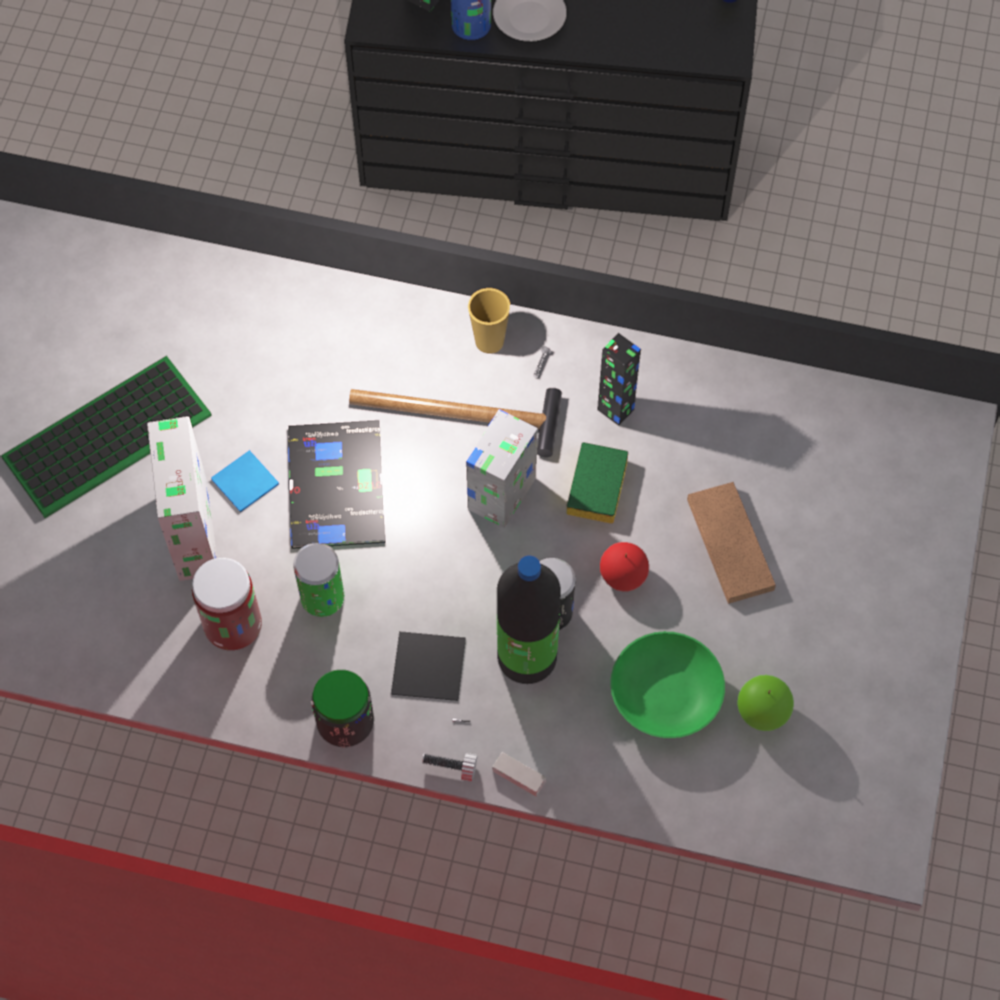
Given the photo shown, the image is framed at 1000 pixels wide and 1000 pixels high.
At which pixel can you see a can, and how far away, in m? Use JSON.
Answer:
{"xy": [319, 579], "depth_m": 2.839}

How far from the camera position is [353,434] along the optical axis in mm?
3074

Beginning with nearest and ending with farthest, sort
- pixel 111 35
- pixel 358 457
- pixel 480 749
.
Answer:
pixel 480 749, pixel 358 457, pixel 111 35

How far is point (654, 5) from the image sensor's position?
4007 millimetres

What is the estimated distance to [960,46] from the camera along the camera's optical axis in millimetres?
4576

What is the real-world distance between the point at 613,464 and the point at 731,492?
0.601ft

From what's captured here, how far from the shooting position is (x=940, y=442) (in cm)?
307.7

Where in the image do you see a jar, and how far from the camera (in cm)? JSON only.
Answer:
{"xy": [226, 604], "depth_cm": 279.2}

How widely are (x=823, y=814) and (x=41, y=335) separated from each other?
4.675 ft

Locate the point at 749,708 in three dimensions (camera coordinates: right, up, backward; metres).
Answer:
(0.352, -0.294, -2.814)

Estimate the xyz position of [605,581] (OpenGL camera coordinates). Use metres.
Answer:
(0.155, -0.120, -2.938)

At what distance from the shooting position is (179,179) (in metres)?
4.410

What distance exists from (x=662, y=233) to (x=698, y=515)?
58.02 inches

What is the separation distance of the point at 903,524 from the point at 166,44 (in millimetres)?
2353

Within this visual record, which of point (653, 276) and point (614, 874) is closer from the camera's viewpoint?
point (614, 874)

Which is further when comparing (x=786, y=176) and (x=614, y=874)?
(x=786, y=176)

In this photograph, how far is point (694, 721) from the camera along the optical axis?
285.3cm

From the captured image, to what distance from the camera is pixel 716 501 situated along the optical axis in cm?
300.9

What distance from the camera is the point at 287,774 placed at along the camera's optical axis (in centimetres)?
378.0
